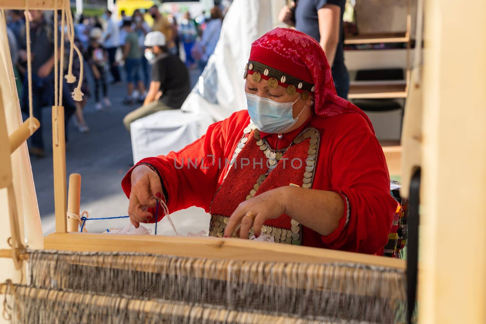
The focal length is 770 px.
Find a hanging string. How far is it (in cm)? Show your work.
Location: (29, 69)
Endpoints: (26, 0), (31, 134)
Size in pixels = sqrt((31 - 26)**2 + (134 - 0)**2) = 134 px
Actual size ~ 29.6 cm
Distance = focal length * actual size / size in pixels = 770 * 29.6 / 134 = 170.1 cm
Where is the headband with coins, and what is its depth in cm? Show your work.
Location: (277, 78)
Endpoints: (245, 66), (313, 92)
Size in pixels = sqrt((313 - 245)**2 + (92 - 66)**2) = 73 px
Actual size ~ 20.4 cm
Distance = focal length * actual size / size in pixels = 770 * 20.4 / 73 = 215.2 cm
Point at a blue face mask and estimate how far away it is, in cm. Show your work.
Location: (271, 114)
Endpoints: (246, 104), (295, 122)
Size in pixels = sqrt((295 - 246)**2 + (122 - 104)**2) = 52 px
Actual size ~ 14.9 cm
Distance = focal length * actual size / size in pixels = 770 * 14.9 / 52 = 220.6 cm
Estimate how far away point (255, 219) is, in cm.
176.7
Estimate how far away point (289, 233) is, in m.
2.09
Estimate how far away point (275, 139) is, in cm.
224.5
